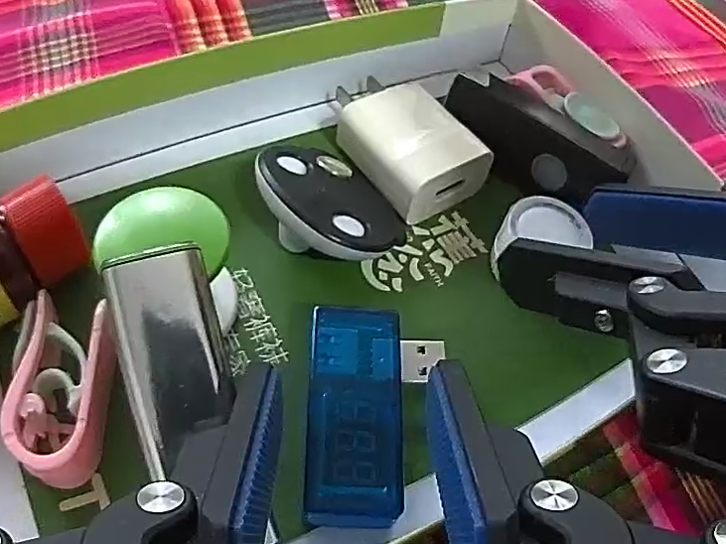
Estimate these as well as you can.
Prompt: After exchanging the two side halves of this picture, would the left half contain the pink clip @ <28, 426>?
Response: No.

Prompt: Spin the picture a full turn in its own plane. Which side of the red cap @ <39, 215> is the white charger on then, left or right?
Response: Right.

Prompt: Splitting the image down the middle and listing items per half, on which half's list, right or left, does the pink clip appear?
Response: Left.

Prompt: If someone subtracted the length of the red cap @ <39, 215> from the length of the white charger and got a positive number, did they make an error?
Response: No.

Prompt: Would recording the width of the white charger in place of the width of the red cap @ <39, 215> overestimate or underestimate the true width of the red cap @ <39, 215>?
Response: Overestimate.

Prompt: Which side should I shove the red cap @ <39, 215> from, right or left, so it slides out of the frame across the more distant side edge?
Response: Left.

